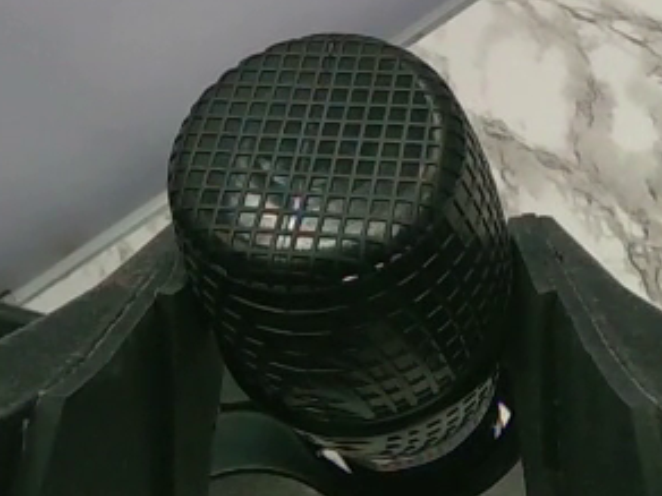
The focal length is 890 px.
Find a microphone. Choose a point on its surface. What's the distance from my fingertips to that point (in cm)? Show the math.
Where the fingertips would meet: pixel (370, 238), depth ≈ 14.9 cm
Microphone: pixel (338, 223), depth ≈ 9.6 cm
Ahead = object depth − fingertip depth = 9.6 − 14.9 = -5.3 cm
Right of the fingertips ≈ -0.1 cm
Down from the fingertips ≈ -0.9 cm
Total distance = √(ahead² + right² + down²) = √((-5.3)² + (-0.1)² + (-0.9)²) = 5.4 cm
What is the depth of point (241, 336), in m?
0.104
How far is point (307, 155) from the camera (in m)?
0.100
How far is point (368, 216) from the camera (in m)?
0.096
